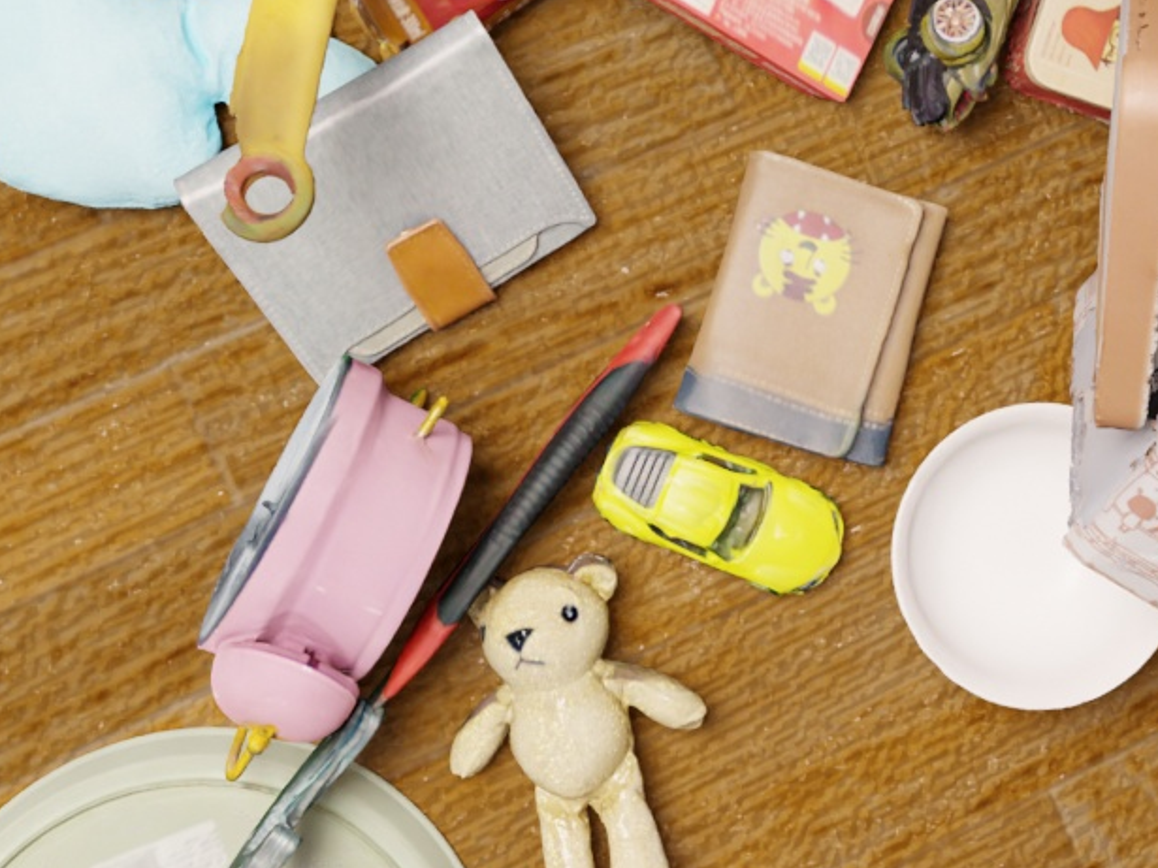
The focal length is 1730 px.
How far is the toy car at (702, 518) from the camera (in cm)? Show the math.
Endpoints: (603, 460), (841, 556)
True span: about 10.4 cm
Apparent span = sqrt((841 - 603)^2 + (556 - 460)^2) = 257 px
Distance from the camera = focal length * true span / apparent span = 1730 * 10.4 / 257 = 70.0 cm
